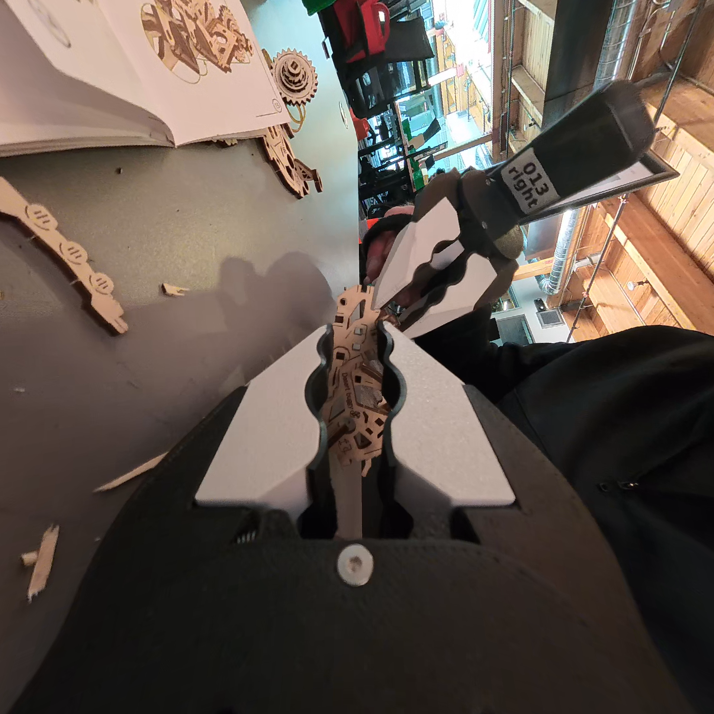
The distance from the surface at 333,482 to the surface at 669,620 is 24 centimetres.
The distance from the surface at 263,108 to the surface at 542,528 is 21 centimetres.
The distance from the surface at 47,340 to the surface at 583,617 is 12 centimetres.
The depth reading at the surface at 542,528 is 6 centimetres.
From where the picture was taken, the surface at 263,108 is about 16 centimetres away.
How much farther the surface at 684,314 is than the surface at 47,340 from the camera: 294 centimetres.
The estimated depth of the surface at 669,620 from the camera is 20 centimetres.
